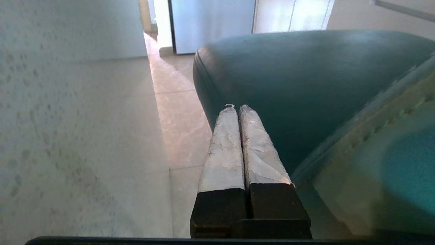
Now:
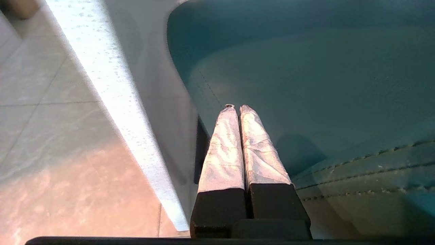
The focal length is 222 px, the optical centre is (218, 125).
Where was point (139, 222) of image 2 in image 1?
out of view
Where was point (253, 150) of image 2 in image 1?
moved
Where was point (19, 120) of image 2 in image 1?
out of view
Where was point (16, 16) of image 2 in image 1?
out of view
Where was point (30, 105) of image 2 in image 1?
out of view
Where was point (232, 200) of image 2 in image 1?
on the gripper
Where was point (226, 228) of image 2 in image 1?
on the gripper
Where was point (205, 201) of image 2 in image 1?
on the gripper
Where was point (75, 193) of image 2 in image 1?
out of view
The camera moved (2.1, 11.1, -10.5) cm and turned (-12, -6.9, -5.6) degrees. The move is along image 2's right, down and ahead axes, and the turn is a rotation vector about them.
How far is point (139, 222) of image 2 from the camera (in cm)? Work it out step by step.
Same point in image 1: out of view, so can't triangulate
Estimated depth ≈ 71.9 cm
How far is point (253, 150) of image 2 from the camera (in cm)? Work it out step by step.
Same point in image 1: it moved, so can't triangulate
Estimated depth ≈ 10.0 cm
